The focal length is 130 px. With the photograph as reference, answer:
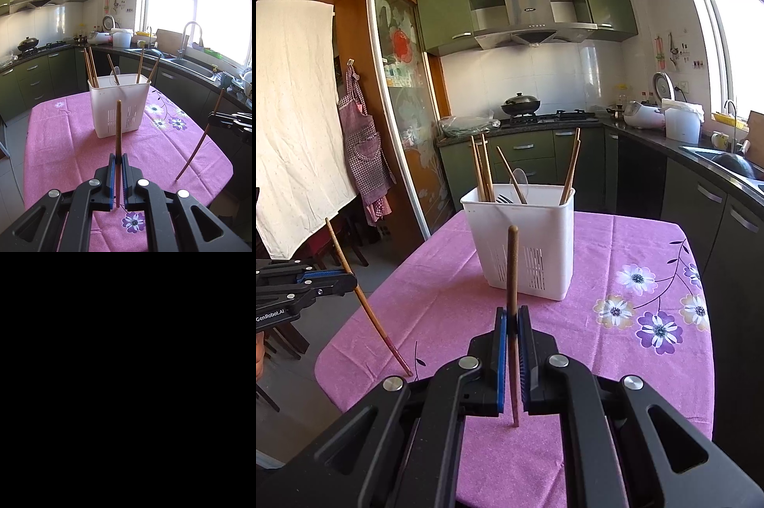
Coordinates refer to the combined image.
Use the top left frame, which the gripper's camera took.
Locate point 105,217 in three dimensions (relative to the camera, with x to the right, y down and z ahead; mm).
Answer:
(-37, 182, 206)

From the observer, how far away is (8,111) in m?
1.166

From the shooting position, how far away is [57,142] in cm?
33.1

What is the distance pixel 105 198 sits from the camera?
6.9 centimetres

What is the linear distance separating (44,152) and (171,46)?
142.1 cm

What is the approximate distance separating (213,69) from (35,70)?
1.972 m

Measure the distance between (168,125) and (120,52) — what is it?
881 millimetres

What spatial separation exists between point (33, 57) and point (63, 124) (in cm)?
142.3

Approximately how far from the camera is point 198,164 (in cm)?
31.7

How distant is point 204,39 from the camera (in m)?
0.948

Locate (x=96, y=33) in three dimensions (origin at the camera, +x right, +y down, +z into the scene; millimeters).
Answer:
(-324, -1096, 1209)

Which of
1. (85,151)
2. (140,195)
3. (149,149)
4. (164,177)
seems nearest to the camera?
(140,195)

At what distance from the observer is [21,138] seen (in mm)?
1142

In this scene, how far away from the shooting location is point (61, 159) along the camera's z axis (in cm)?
29.4

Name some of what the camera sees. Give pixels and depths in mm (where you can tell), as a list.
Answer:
- white slotted utensil holder (103,102): 278 mm
- pink flowered tablecloth (60,139): 339 mm
- brown chopstick (118,133)
- dark counter (39,53): 1156 mm

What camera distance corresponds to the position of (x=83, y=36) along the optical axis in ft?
5.574

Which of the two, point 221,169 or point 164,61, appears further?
point 164,61

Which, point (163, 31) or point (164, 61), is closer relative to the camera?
point (164, 61)
